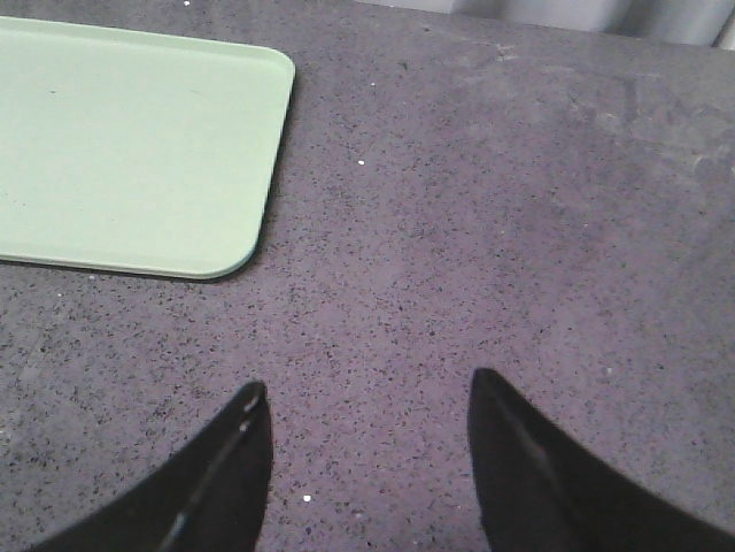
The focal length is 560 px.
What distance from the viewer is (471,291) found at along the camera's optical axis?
1.275ft

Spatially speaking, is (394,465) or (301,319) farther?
(301,319)

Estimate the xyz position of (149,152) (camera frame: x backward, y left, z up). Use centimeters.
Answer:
(-44.2, 16.6, 8.6)

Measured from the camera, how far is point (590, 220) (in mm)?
444

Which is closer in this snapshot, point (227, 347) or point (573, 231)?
point (227, 347)

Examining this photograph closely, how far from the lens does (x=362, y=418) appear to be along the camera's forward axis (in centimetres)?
32.3

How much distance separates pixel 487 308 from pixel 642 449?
0.120m

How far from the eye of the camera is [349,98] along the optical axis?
1.690 ft

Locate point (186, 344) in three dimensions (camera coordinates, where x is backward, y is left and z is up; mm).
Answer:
(-343, 107, -49)

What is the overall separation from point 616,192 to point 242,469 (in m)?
0.450

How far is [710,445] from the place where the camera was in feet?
1.092

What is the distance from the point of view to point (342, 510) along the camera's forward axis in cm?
29.1

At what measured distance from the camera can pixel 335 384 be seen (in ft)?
1.099

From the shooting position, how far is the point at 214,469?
3.15 inches

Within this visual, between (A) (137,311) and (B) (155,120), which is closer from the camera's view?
(A) (137,311)

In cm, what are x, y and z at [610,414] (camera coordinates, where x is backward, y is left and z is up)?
(-34.0, -14.7, -9.0)

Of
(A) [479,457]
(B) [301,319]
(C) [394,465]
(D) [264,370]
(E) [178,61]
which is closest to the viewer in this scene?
(A) [479,457]

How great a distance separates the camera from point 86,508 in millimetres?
281

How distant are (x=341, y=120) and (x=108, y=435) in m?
0.311

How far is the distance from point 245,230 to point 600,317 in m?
0.251

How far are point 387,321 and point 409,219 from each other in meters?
0.095

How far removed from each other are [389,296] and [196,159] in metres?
0.190

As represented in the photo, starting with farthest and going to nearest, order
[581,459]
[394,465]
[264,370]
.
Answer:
[264,370]
[394,465]
[581,459]
